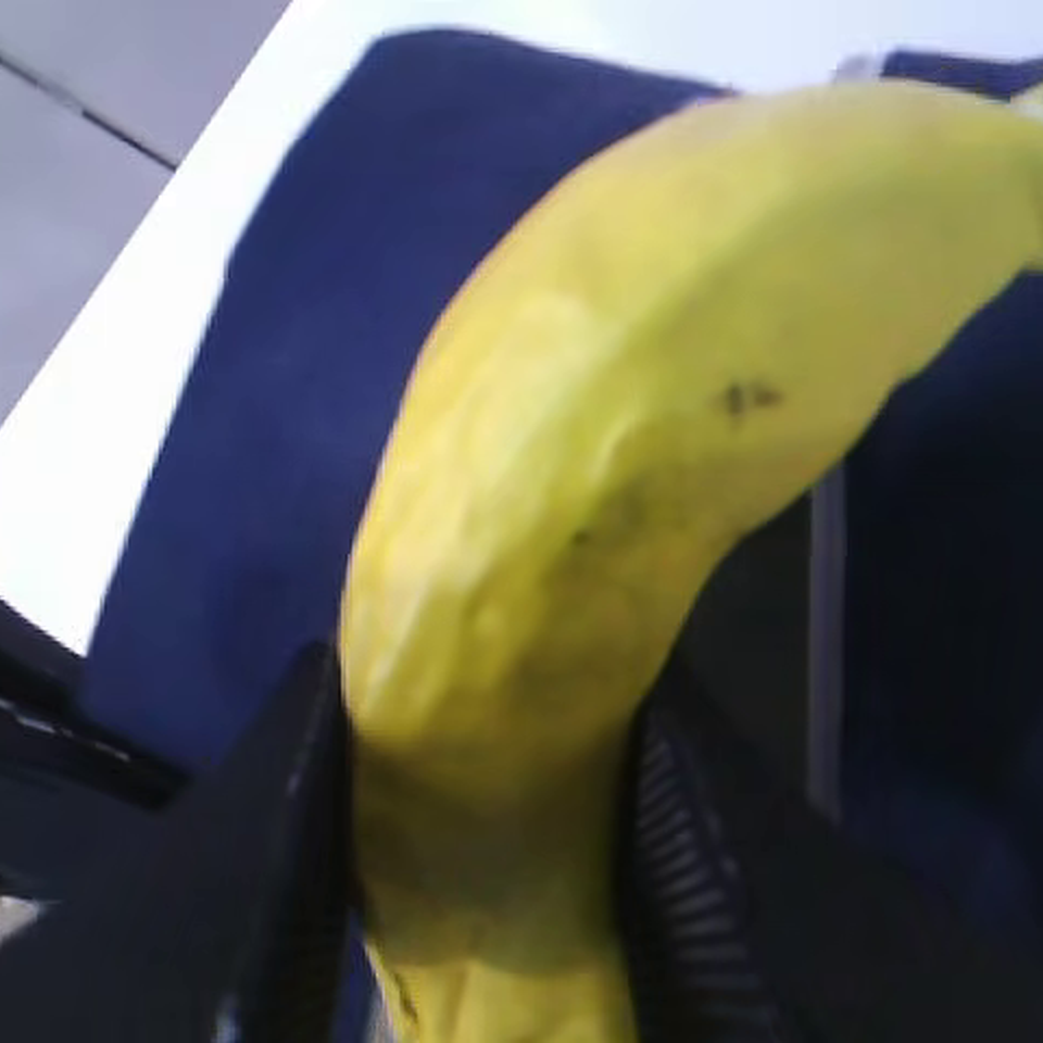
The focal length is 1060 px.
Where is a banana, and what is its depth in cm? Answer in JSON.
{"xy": [694, 324], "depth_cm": 7.8}
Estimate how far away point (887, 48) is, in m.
0.378
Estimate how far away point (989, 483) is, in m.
0.120
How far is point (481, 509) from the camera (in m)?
0.080
